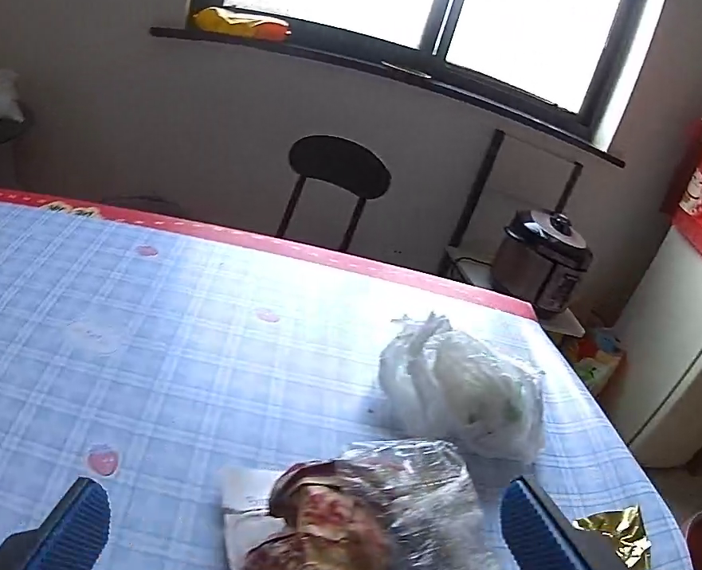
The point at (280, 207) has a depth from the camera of 59.1 inches.
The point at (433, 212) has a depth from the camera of 63.4 inches.
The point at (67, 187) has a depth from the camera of 51.5 inches.
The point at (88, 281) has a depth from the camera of 19.6 inches.
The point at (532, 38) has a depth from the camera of 57.9 inches.
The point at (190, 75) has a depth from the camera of 48.1 inches.
